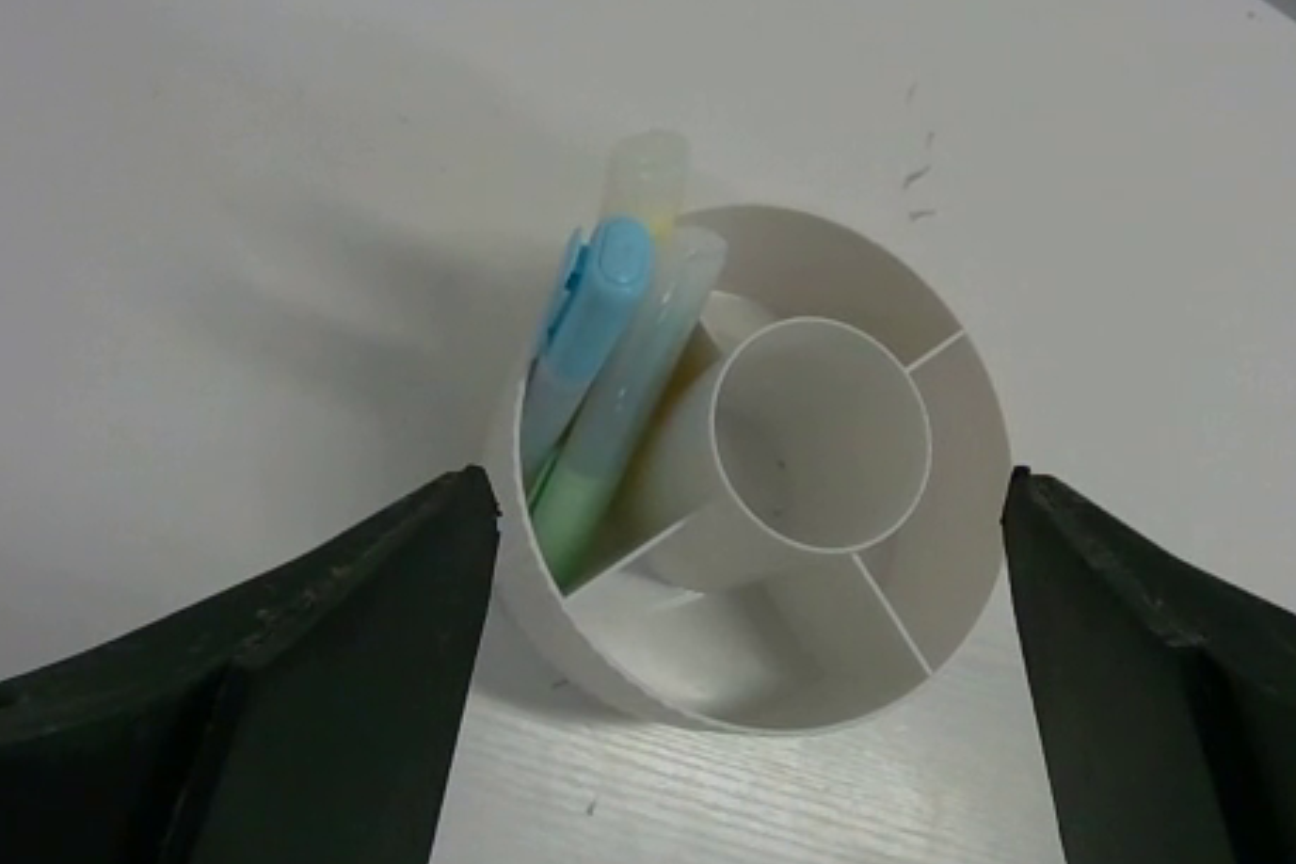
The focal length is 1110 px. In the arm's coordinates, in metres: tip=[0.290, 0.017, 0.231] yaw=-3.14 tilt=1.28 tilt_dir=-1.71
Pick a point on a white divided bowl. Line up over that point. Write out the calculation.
White divided bowl: pixel (800, 653)
Where the gripper would land: (469, 668)
Offset right in the image ≈ 0.102 m
Offset up in the image ≈ 0.007 m
Image right, in the arm's axes = (cos(yaw), sin(yaw)) = (cos(-3.14), sin(-3.14)) = (-1.000, -0.002)
Image up, in the arm's axes = (-sin(yaw), cos(yaw)) = (0.002, -1.000)
Move = offset right · image right + offset up · image up = 0.102 · (-1.000, -0.002) + 0.007 · (0.002, -1.000) = (-0.102, -0.007) m
Goal = tip + move = (0.290, 0.017) + (-0.102, -0.007) = (0.188, 0.010) m
Length of the move = √((-0.102)² + (-0.007)²) = 0.102 m
Already lined up (within 0.02 m)? 0.102 ≥ 0.02, so no
